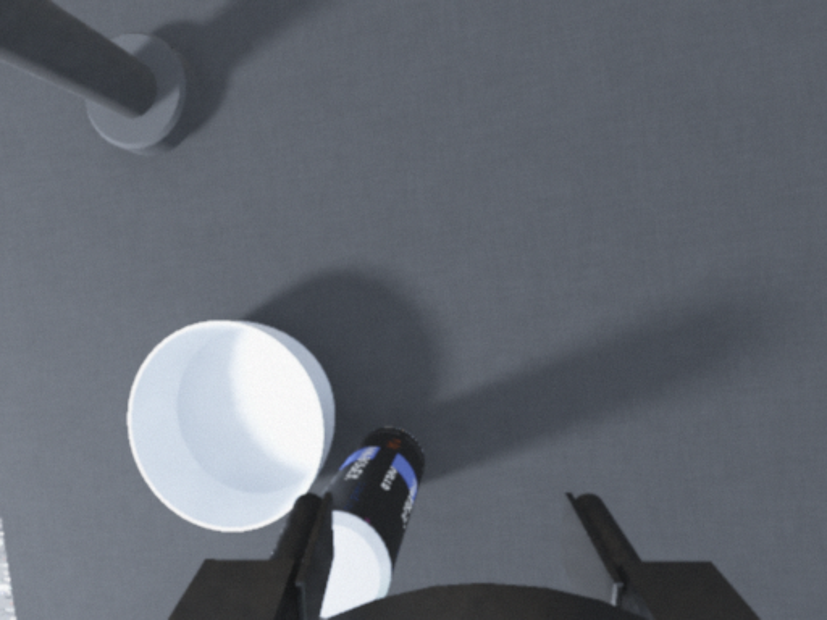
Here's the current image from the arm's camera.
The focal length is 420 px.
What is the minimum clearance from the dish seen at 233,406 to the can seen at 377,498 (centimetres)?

1.6 cm

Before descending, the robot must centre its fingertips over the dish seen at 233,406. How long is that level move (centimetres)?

17.4 cm

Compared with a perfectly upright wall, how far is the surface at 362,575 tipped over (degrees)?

90°

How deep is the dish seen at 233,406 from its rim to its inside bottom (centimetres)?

4.0 cm

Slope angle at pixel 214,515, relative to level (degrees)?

87°

